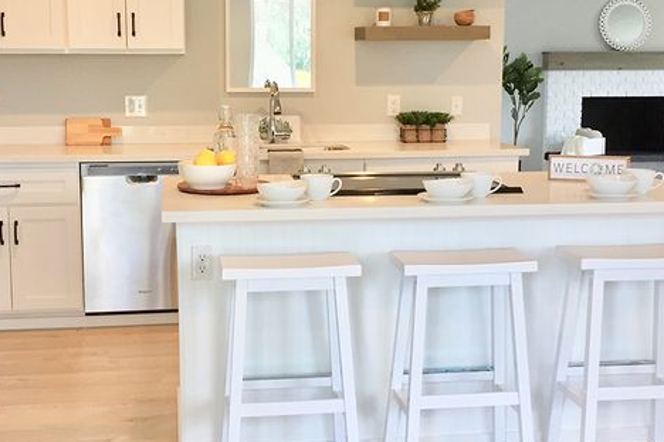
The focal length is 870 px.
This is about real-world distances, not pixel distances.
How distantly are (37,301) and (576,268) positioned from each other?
8.91ft

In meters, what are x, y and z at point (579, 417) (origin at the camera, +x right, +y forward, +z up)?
(0.88, 3.16, -0.69)

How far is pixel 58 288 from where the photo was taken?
14.3ft

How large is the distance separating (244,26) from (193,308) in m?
2.45

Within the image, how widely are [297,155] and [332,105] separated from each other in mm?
751

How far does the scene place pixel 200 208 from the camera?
2.69 meters

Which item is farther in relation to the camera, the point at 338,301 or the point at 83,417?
the point at 83,417

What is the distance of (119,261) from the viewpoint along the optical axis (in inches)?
172

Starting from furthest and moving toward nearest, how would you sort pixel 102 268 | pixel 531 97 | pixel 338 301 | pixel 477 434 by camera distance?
pixel 531 97
pixel 102 268
pixel 477 434
pixel 338 301

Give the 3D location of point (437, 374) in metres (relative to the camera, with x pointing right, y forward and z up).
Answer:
(0.36, 2.99, -0.52)

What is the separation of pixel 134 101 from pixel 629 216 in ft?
9.47

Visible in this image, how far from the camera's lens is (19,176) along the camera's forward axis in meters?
4.24

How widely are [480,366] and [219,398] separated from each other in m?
0.90

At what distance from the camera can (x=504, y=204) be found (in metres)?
2.81

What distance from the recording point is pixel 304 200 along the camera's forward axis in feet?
9.21

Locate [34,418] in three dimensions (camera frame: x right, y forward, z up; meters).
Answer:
(-1.13, 3.33, -0.75)

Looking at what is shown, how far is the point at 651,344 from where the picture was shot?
10.3ft

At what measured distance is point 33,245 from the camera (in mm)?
4309

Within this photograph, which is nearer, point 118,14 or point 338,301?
point 338,301

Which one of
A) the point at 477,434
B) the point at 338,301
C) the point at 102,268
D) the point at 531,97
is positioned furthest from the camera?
the point at 531,97

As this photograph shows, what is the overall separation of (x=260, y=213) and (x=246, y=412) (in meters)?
0.60

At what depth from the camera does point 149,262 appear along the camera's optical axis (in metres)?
4.41

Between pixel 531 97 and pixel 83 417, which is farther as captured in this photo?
pixel 531 97
